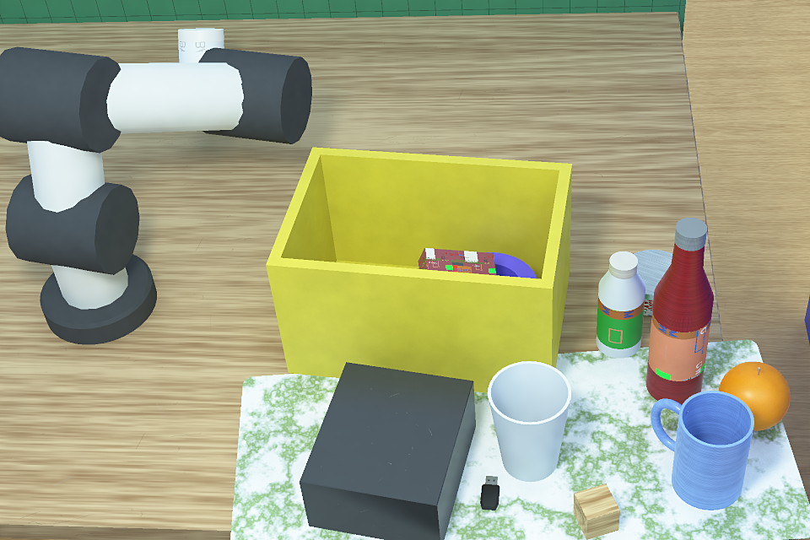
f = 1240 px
Where along the depth axis is the cup seen at (x=529, y=402), counting from the camera?
1: 1.29 meters
2: 0.62 meters
1: 1.29 meters

Quick one: depth of the spot at (x=138, y=180)?
1: 2.67 meters
2: 1.70 meters
2: 1.70 meters

How far is the USB stick seen at (x=490, y=494) from where the picture was taken?
1: 2.75 meters
2: 1.27 meters
3: 1.87 meters
4: 4.05 meters
2: 1.27 meters

Depth comparison between the cube seen at (x=596, y=511) and the spot at (x=182, y=225): which is farther?
1: the spot at (x=182, y=225)
2: the cube seen at (x=596, y=511)
1: the spot at (x=182, y=225)

I need to know which of the spot at (x=521, y=203) and the mug seen at (x=703, y=462) is farther from the camera.
1: the mug seen at (x=703, y=462)
2: the spot at (x=521, y=203)
2: the spot at (x=521, y=203)

how far the cube seen at (x=596, y=511) from the cup seen at (x=529, y=402)
1: 0.24 meters
2: 0.14 meters
2: 0.14 meters

